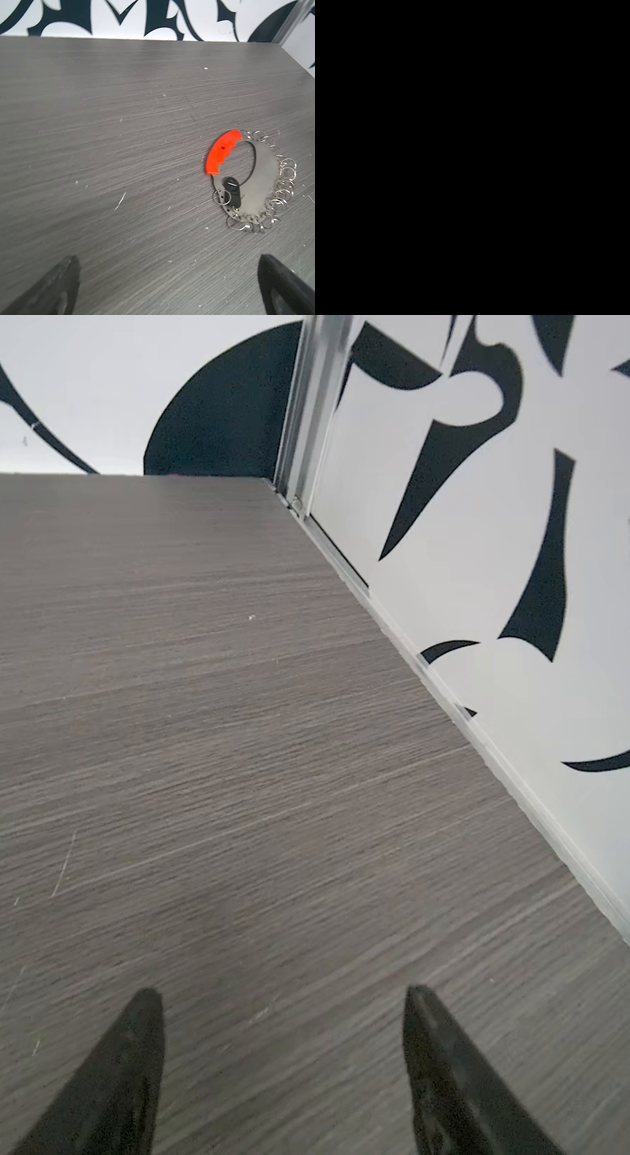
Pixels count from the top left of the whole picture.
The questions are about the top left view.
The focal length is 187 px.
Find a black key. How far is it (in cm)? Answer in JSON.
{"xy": [232, 191], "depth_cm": 27.9}
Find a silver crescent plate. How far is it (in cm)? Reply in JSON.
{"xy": [261, 173], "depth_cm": 31.5}
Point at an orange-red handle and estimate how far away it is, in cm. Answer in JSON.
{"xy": [221, 152], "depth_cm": 31.2}
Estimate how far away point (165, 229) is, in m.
0.23
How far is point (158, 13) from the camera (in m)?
0.45
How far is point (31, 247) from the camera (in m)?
0.18
